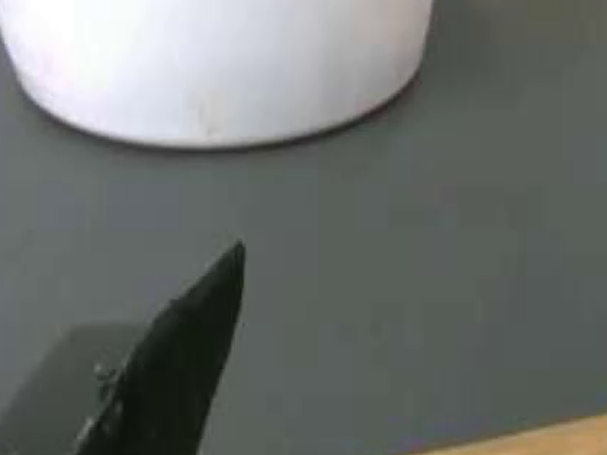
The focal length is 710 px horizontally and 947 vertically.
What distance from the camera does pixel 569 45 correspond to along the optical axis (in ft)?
1.200

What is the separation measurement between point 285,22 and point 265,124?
0.109 feet

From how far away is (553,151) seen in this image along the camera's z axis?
28.4 cm

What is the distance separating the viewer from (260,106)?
0.928 feet

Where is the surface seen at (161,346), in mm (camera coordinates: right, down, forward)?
(-19, 13, 106)

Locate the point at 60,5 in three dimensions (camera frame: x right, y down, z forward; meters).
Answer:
(-0.083, -0.058, 0.277)

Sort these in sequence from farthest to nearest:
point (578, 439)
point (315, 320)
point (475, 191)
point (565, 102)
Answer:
point (565, 102) → point (475, 191) → point (315, 320) → point (578, 439)

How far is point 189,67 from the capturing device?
0.274m

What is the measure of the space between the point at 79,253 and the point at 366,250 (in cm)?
9.2

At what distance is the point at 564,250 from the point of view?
23.5 centimetres

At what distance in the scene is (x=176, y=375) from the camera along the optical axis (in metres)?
0.109

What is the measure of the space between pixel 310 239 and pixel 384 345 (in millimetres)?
50

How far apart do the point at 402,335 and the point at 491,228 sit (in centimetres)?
5.7

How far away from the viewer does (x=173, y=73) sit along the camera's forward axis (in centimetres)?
27.6

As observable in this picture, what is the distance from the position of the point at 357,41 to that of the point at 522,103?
0.086 m

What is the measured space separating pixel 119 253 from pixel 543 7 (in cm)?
27.7

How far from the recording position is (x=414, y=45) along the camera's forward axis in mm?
318

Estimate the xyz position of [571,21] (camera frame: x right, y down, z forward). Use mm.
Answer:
(153, -90, 390)

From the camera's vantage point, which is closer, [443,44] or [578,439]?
[578,439]

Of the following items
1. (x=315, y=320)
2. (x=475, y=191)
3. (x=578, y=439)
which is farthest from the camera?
(x=475, y=191)

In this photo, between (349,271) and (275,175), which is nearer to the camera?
(349,271)

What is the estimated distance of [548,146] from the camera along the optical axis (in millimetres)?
288

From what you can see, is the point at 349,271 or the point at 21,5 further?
the point at 21,5
